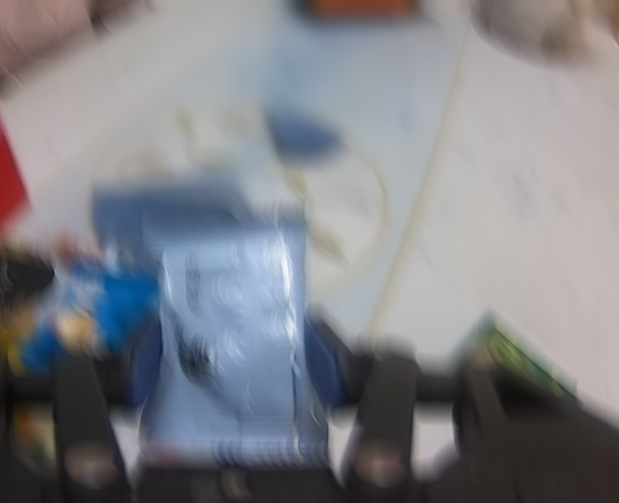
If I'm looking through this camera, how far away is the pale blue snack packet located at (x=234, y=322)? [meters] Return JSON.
{"value_m": 0.141}
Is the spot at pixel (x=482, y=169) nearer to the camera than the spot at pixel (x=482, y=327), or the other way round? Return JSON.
{"value": "spot at pixel (x=482, y=327)"}
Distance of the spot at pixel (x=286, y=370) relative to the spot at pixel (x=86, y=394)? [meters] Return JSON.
{"value_m": 0.072}
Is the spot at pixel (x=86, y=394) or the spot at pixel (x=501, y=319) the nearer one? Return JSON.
{"value": "spot at pixel (x=86, y=394)"}
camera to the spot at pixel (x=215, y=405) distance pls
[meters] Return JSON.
{"value_m": 0.134}
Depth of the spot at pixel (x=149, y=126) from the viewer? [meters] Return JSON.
{"value_m": 0.438}
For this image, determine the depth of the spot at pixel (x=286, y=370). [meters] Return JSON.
{"value_m": 0.138}
